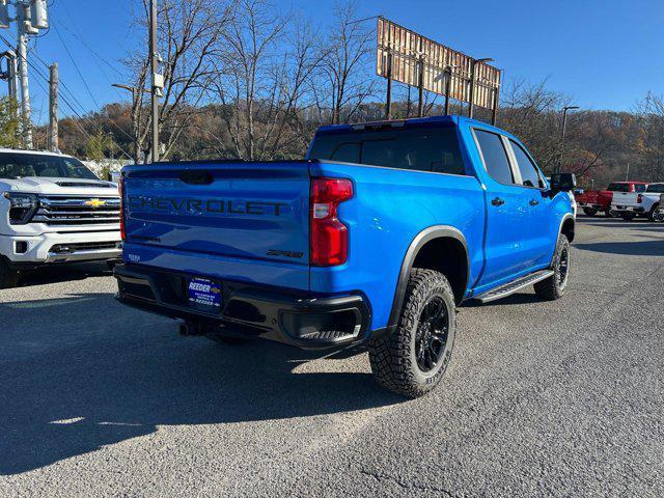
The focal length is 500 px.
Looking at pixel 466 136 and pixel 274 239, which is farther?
pixel 466 136

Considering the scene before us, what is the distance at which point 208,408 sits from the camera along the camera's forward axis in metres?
3.25

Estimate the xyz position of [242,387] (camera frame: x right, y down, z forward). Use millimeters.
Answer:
(-647, 999, 3594)

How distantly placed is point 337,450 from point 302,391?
0.82m

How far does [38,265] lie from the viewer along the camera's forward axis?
20.6ft

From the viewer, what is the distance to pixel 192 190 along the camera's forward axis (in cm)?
312

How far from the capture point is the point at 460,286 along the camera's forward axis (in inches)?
154

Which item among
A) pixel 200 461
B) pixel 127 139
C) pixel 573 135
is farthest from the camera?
pixel 573 135

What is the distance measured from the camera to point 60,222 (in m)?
6.49

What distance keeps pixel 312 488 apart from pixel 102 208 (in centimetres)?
569

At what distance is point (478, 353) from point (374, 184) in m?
2.30

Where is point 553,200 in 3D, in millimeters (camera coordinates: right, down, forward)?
(2604, -567, 5859)

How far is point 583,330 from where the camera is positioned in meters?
5.11

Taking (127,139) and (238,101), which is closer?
(238,101)

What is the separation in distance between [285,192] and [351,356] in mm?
1703

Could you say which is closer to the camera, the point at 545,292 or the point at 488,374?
the point at 488,374

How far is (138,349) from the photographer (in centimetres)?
434

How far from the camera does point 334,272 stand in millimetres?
2621

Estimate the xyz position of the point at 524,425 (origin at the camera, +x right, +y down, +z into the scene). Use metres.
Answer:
(1.17, 1.08, 3.04)

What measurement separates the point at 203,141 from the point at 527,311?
17027mm

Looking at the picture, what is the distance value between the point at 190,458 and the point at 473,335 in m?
3.13

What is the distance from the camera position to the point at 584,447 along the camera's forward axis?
2.80 metres

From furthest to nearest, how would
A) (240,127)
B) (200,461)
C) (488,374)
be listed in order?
(240,127), (488,374), (200,461)
